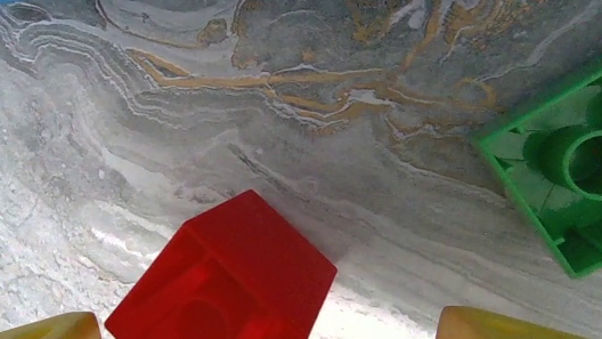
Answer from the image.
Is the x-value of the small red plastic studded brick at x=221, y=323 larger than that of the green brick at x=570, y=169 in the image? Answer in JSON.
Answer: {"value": "no"}
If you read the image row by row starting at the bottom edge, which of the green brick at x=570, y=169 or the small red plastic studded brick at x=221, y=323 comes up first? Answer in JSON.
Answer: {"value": "the small red plastic studded brick"}
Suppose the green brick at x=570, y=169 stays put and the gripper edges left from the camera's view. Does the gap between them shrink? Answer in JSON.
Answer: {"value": "no"}
